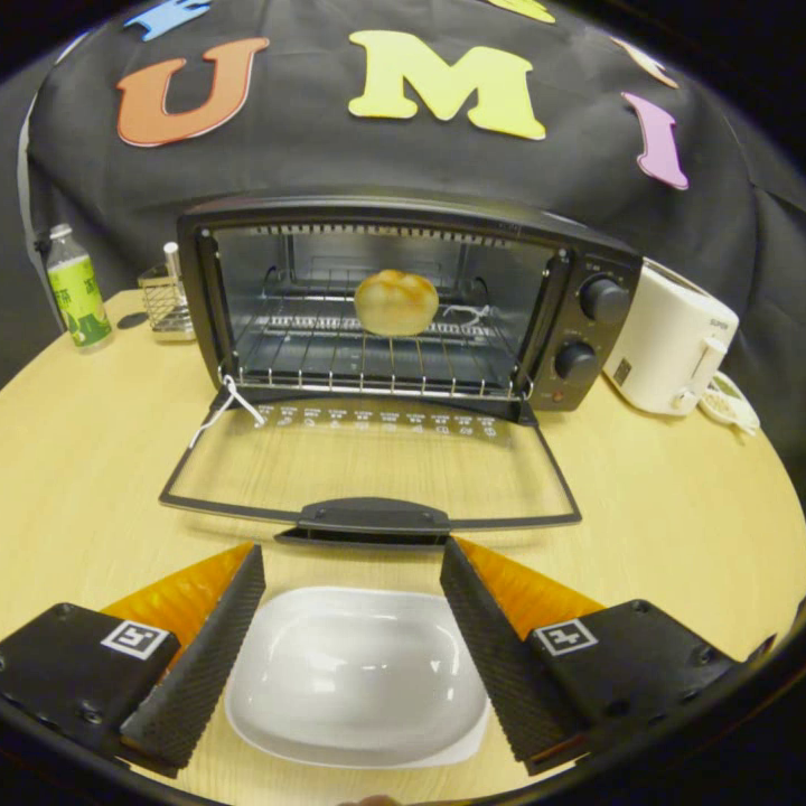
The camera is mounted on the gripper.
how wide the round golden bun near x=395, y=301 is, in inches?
I'd say 2.6 inches.
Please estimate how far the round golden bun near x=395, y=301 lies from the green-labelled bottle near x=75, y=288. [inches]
About 15.0 inches, straight-line.
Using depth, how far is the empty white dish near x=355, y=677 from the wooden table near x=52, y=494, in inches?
It's about 11.0 inches.
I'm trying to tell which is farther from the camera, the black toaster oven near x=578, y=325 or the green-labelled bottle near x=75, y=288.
The green-labelled bottle is further.
